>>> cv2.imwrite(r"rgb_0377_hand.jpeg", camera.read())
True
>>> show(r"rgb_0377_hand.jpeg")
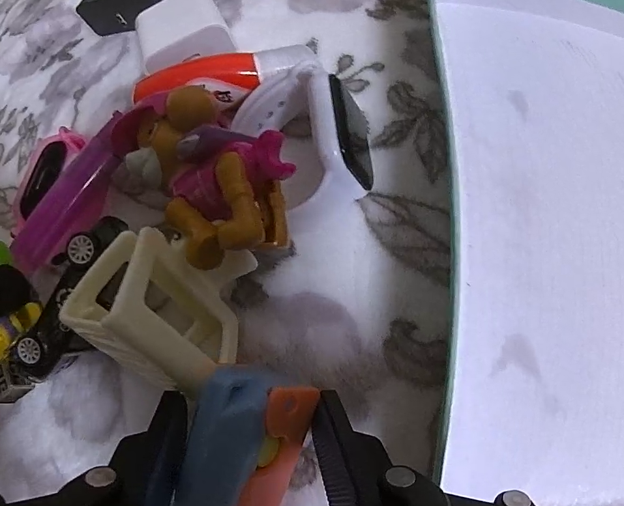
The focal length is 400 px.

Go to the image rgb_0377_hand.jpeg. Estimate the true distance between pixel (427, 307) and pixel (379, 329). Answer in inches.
0.7
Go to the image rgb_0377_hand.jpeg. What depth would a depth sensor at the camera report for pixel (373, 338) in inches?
5.0
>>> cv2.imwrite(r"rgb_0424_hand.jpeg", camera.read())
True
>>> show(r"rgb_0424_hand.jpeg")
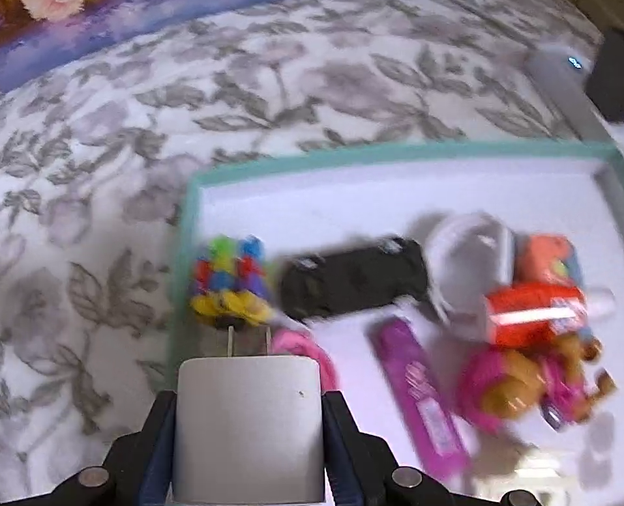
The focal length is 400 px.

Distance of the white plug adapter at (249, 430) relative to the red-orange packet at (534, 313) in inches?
5.1
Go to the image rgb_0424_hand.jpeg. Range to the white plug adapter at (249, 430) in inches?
3.8
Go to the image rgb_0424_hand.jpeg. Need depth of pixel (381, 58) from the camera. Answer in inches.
12.1
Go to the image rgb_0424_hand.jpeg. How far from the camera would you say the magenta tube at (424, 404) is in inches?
6.7
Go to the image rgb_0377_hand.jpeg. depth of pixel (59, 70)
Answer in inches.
7.9
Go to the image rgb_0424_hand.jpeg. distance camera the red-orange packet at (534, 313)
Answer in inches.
6.0
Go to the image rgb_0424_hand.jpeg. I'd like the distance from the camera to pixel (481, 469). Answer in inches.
6.4
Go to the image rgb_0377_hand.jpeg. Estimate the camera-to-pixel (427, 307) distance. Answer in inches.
5.0
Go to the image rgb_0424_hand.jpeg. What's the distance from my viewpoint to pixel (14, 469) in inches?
7.0
